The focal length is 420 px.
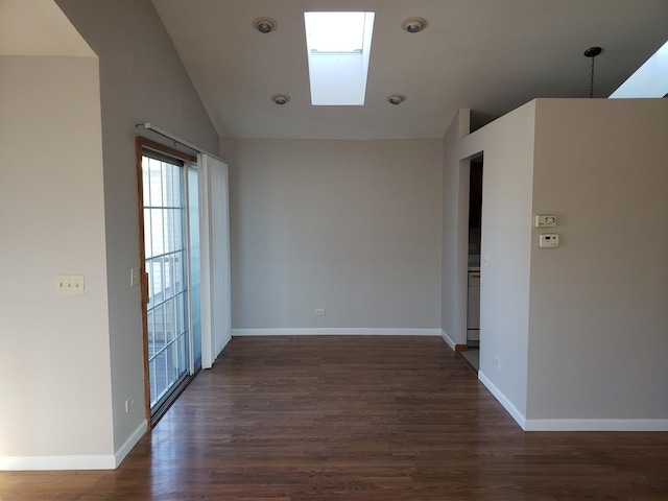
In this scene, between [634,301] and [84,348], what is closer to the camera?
[84,348]

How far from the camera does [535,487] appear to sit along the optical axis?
2.43 m

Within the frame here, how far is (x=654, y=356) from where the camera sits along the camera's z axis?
3033mm

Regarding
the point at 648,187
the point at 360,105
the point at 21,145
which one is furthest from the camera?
the point at 360,105

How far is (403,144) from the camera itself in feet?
17.5

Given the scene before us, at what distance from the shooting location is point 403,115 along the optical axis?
4.82 m

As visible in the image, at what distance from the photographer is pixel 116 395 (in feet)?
8.62

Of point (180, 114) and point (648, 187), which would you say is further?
point (180, 114)

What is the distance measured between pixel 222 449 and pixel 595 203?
3.10 meters

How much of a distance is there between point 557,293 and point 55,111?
3.46 m

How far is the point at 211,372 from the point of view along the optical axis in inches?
168

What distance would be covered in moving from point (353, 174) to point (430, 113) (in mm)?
1199

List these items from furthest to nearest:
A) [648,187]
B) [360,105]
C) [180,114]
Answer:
[360,105], [180,114], [648,187]

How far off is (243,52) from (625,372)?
402 cm

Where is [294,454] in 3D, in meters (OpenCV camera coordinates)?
(-0.26, 1.35, 2.77)

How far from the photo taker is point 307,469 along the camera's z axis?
261cm

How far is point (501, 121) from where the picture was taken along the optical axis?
353 cm

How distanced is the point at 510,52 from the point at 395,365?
10.5 feet

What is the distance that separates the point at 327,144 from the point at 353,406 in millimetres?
3248

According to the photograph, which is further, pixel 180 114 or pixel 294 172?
pixel 294 172

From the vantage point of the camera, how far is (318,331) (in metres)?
5.50

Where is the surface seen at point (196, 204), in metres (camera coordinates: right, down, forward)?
(-1.39, -0.47, 4.24)

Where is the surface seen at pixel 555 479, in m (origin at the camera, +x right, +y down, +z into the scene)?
(1.33, 1.37, 2.51)
